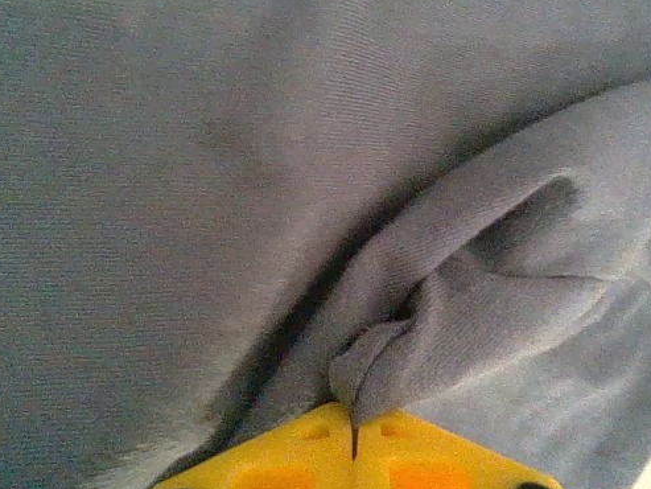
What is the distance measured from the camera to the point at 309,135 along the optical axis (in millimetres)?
100

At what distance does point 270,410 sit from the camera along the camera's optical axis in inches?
4.11

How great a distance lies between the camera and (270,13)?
0.302 ft

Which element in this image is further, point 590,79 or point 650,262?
point 650,262

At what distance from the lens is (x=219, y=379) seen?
10.4cm

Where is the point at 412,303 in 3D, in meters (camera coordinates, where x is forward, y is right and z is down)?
(0.107, 0.018, 0.012)

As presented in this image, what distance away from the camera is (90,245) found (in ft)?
0.292

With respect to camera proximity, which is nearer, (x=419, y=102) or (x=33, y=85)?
(x=33, y=85)

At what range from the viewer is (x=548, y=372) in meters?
0.169

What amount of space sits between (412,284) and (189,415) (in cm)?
5.1

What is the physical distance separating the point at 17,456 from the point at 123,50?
0.070 metres

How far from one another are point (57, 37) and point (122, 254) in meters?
0.036

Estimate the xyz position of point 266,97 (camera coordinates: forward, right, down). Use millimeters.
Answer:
(95, -11, -27)

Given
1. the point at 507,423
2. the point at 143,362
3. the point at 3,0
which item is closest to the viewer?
the point at 3,0

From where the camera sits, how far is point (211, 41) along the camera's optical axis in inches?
3.50

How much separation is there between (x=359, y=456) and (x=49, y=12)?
0.078 m

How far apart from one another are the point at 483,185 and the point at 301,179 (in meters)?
0.039

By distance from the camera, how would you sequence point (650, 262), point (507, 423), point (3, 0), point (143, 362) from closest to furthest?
point (3, 0), point (143, 362), point (507, 423), point (650, 262)

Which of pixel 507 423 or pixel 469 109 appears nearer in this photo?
pixel 469 109

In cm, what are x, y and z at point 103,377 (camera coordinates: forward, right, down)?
(9.4, -3.9, 2.4)

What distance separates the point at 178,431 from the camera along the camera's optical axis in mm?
102

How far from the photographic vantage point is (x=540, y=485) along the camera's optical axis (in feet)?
0.205
